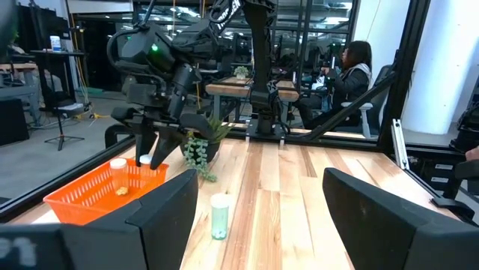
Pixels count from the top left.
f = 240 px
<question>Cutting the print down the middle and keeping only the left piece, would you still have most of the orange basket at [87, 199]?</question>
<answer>Yes</answer>
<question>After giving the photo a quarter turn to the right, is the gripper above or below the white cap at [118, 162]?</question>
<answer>Below</answer>
